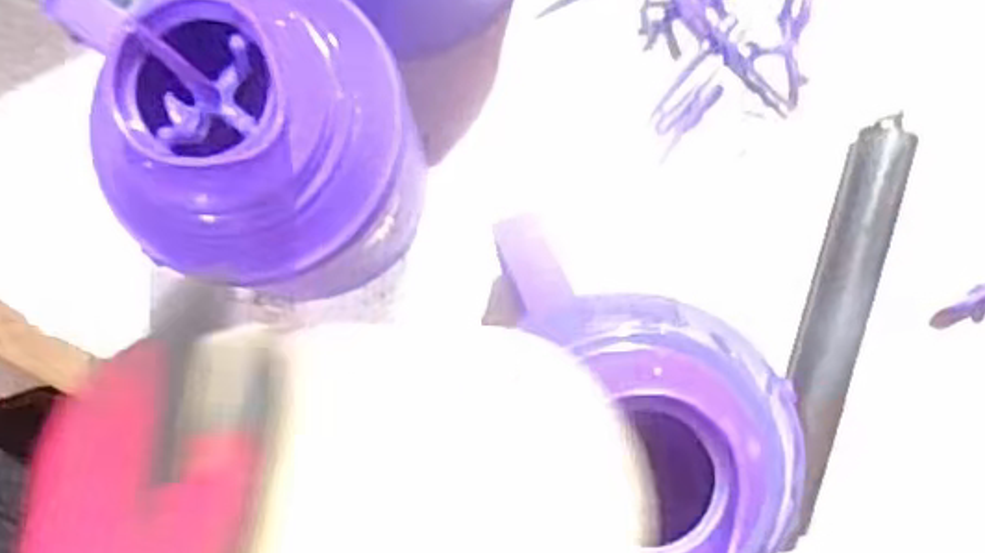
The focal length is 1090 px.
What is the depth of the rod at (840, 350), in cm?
60.5
